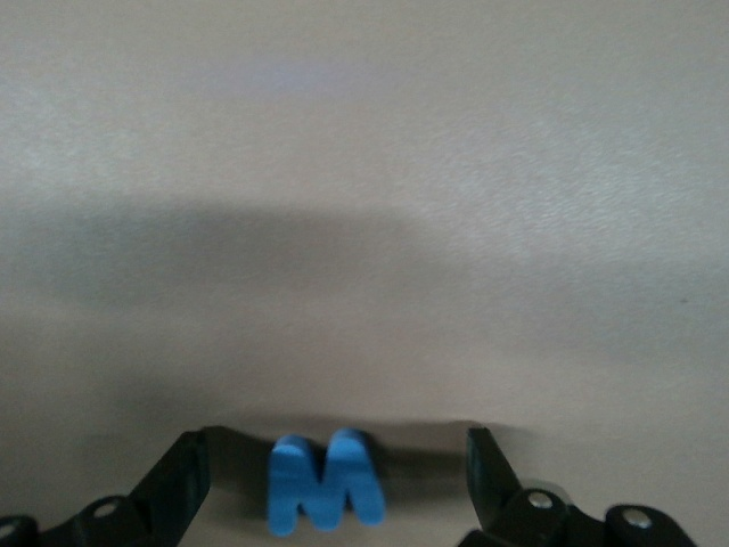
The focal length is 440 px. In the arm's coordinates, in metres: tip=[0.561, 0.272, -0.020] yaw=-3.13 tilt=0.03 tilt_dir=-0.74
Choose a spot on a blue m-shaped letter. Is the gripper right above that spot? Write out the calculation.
Blue m-shaped letter: at (297, 487)
Spot straight below the gripper: (338, 435)
Offset right in the picture ≈ -0.011 m
Offset up in the picture ≈ -0.005 m
Picture right, in the arm's axes = (cos(yaw), sin(yaw)) = (cos(-3.13), sin(-3.13)) = (-1.000, -0.012)
Picture up, in the arm's axes = (-sin(yaw), cos(yaw)) = (0.012, -1.000)
Move = offset right × picture right + offset up × picture up = -0.011 × (-1.000, -0.012) + (-0.005) × (0.012, -1.000) = (0.011, 0.005) m
Target = tip + move = (0.561, 0.272) + (0.011, 0.005) = (0.572, 0.277) m
Distance to move = √(0.011² + 0.005²) = 0.012 m
Lined up (within 0.02 m)? 0.012 < 0.02, so yes
